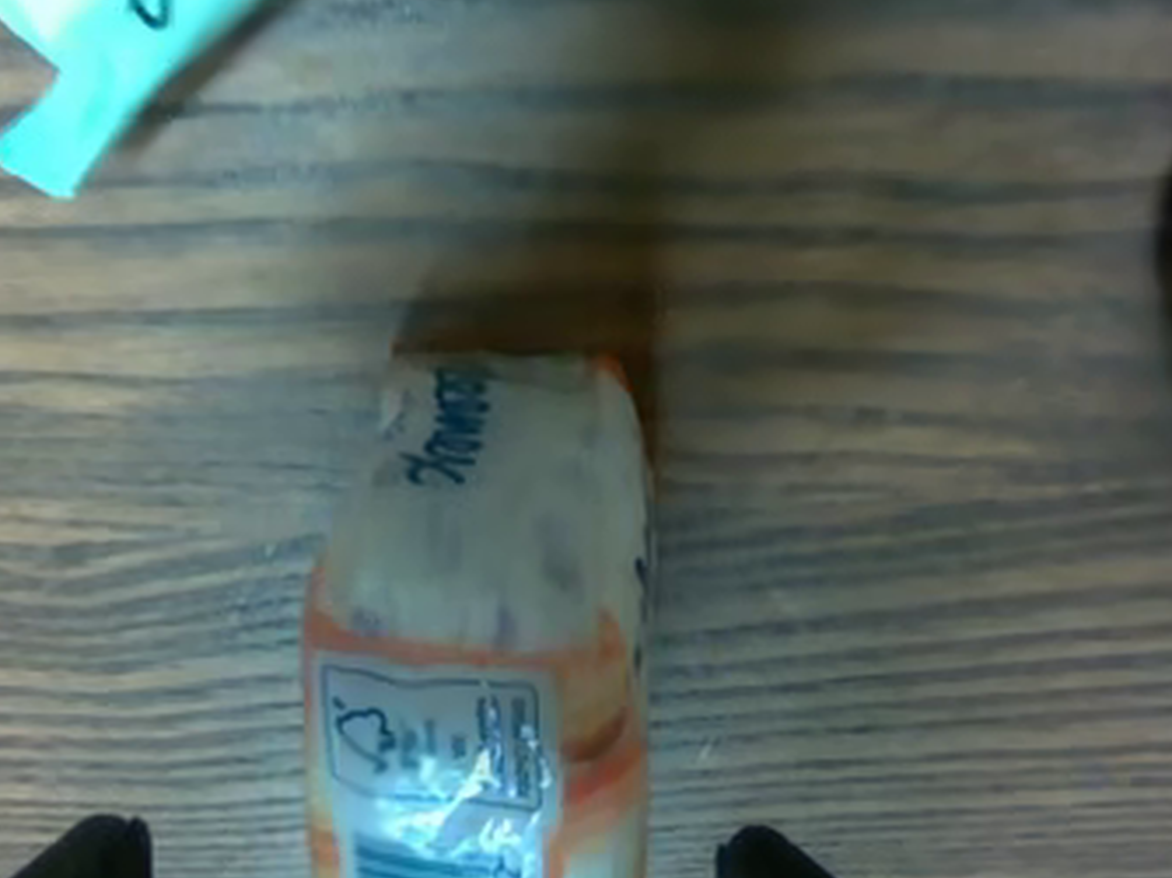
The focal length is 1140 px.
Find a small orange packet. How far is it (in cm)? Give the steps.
Position in the image: (481, 767)
Endpoints: (305, 723), (644, 726)
Apparent size = √((644 − 305)² + (726 − 723)²) = 339 px
Physical size ≈ 2.6 cm
Depth = focal length × physical size ÷ apparent size = 1140 × 2.6 ÷ 339 = 8.7 cm
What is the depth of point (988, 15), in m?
0.104
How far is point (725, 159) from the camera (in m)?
0.112
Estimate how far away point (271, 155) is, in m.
0.117
